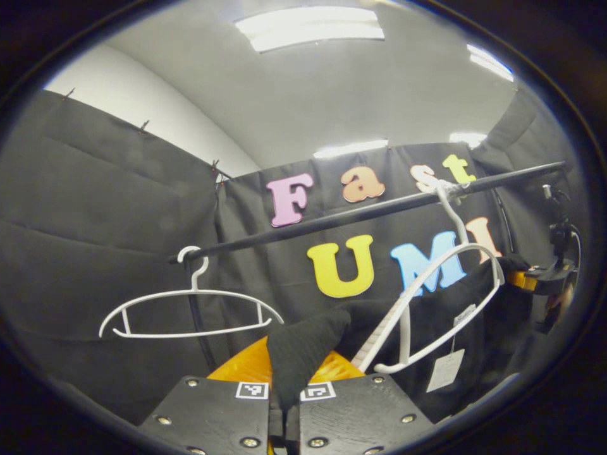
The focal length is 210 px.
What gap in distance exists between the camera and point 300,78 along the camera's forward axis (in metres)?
1.51

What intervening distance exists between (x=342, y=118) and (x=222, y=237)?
2.12 m

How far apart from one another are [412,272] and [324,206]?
1.956 feet

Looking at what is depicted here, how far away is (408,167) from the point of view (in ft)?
3.43

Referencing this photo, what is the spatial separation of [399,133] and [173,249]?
9.443ft

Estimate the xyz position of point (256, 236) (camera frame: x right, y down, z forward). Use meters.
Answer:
(-0.069, 0.015, 0.292)

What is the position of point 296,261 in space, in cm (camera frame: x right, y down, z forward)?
(-3.1, 19.3, 98.2)

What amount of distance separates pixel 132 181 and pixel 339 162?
1.14 meters

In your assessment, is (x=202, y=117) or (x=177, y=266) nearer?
(x=177, y=266)

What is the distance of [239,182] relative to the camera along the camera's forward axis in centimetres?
123.6

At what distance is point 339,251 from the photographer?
96.0 cm

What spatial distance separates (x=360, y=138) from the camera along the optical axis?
245.8 cm

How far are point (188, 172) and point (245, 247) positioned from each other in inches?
39.53

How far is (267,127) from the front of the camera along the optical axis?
211.2cm

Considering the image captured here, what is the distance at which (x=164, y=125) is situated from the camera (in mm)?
1006

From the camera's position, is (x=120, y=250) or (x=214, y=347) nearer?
(x=120, y=250)

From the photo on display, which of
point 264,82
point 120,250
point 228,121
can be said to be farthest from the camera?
point 228,121

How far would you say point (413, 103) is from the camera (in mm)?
1693

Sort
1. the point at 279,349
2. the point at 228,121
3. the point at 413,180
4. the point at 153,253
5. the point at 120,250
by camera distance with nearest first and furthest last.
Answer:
the point at 279,349
the point at 120,250
the point at 153,253
the point at 413,180
the point at 228,121

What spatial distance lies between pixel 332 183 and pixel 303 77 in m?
1.48

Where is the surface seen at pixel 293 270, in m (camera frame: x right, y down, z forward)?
(-0.049, 0.241, 0.967)

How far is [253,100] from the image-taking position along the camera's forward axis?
1685mm

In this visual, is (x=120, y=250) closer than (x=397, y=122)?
Yes
